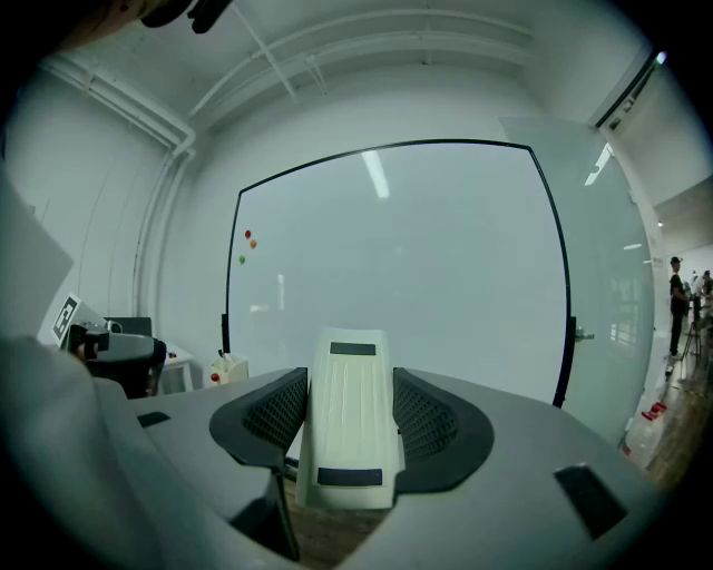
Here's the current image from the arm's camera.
> Could you tell me how far apart the white eraser near (350, 419) and the spot at (347, 402) really are in metres?
0.011 meters or so.
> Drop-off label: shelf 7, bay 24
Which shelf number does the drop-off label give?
Shelf 7
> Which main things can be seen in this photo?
In view are a whiteboard with small coloured dots, a pale ribbed object between two dark gripper jaws, white pipes, a glass door and people in the background.
> Find the depth of the spot at (231, 159). Use metres.
1.179 meters or so.
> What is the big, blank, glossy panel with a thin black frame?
A whiteboard
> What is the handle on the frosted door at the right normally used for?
It is used for opening and closing the door.
> What's the camera's distance to the white eraser near (350, 419) in metres?
I'd say 0.088 meters.
